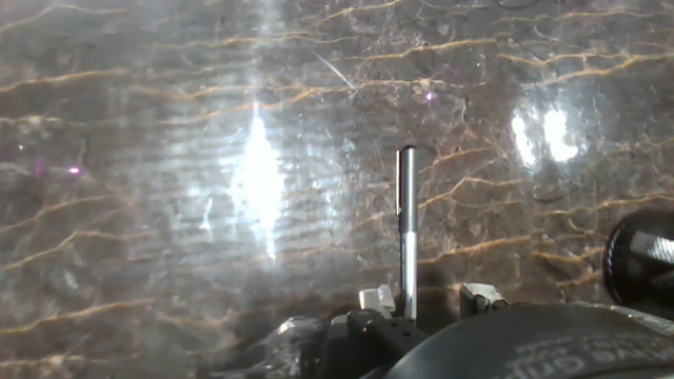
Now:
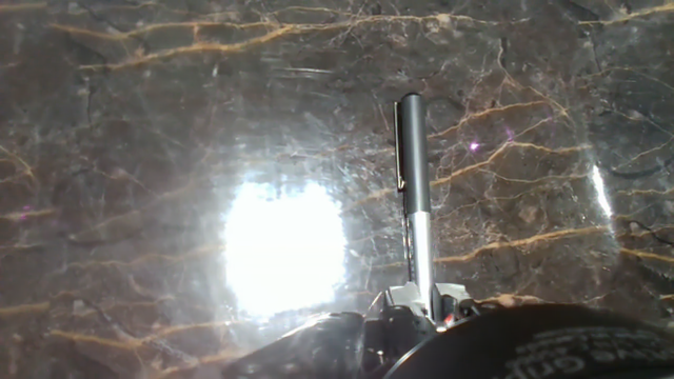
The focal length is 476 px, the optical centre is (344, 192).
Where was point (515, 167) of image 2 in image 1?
[469, 196]
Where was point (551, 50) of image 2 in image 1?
[500, 107]
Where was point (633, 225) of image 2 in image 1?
[544, 236]
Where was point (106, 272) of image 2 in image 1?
[194, 274]
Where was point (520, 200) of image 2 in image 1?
[471, 219]
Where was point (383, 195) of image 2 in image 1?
[380, 217]
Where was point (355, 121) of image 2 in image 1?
[360, 163]
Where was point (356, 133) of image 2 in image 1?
[361, 171]
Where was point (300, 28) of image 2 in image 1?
[321, 91]
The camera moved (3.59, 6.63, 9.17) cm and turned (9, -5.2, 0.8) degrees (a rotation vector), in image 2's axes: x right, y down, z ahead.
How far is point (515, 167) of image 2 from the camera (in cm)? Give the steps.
Same point in image 1: (469, 196)
Lens distortion: small
With the camera's turn undone = (469, 196) rotated by (-9, 5.2, -0.8) degrees = (519, 271)
Shift in y = 271 − 167 = 104 px
Pixels from centre = 271 − 192 = 79 px
Depth = (focal length × move down − pixels from centre × move ahead) ÷ shift = (476 × 6.63 − 79 × 9.17) ÷ 104 = (3155.88 − 724.43) ÷ 104 = 2431.45 ÷ 104 = 23.4 cm
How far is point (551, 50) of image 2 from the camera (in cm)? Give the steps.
Same point in image 1: (500, 107)
Lens distortion: small
With the camera's turn undone = (500, 107) rotated by (-9, 5.2, -0.8) degrees = (546, 179)
Shift in y = 179 − 50 = 129 px
Pixels from centre = 179 − 192 = -13 px
Depth = (focal length × move down − pixels from centre × move ahead) ÷ shift = (476 × 6.63 − (-13) × 9.17) ÷ 129 = (3155.88 − (-119.21)) ÷ 129 = 3275.09 ÷ 129 = 25.4 cm
